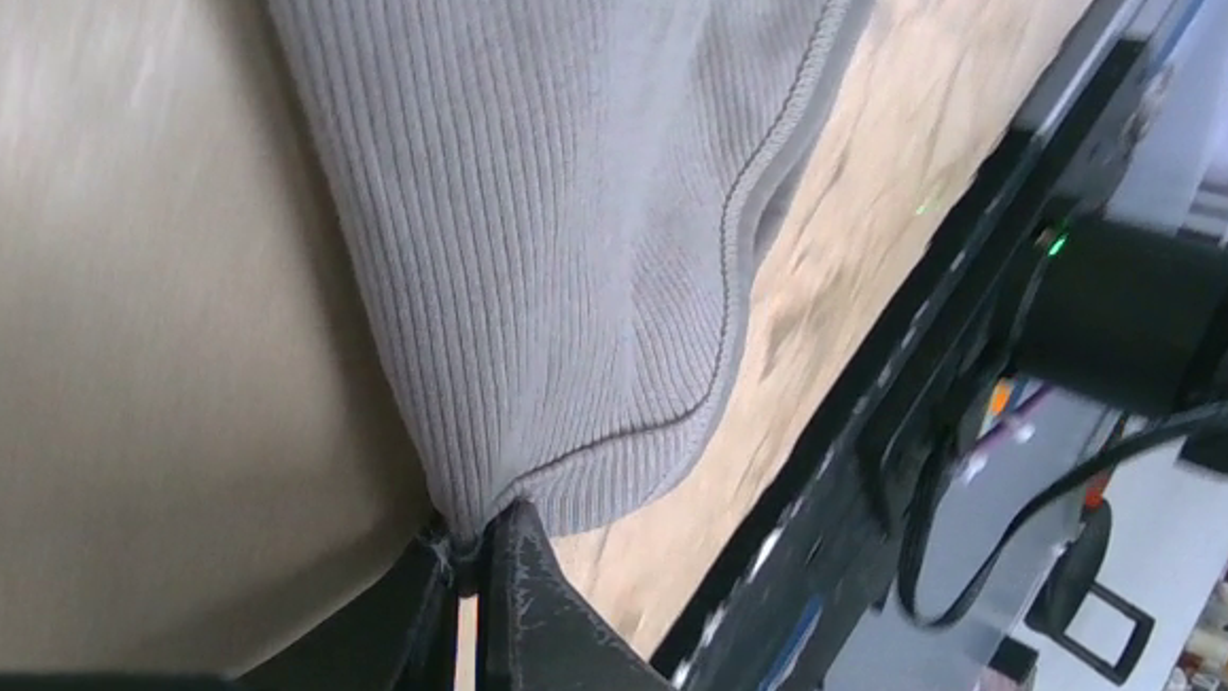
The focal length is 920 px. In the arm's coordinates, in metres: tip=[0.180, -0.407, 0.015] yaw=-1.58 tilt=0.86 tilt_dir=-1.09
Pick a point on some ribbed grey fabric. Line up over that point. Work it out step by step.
Ribbed grey fabric: pixel (573, 15)
Where the gripper would land: (465, 506)
Error right in the picture: about 0.008 m
Error up in the picture: about 0.077 m
Picture right, in the arm's axes = (cos(yaw), sin(yaw)) = (cos(-1.58), sin(-1.58)) = (-0.009, -1.000)
Picture up, in the arm's axes = (-sin(yaw), cos(yaw)) = (1.000, -0.009)
Move = error right * picture right + error up * picture up = 0.008 * (-0.009, -1.000) + 0.077 * (1.000, -0.009) = (0.077, -0.009) m
Goal = tip + move = (0.180, -0.407) + (0.077, -0.009) = (0.257, -0.416) m
Distance to move = sqrt(0.077^2 + (-0.009)^2) = 0.078 m
Lined up before the move (within 0.02 m)? 0.078 >= 0.02, so no
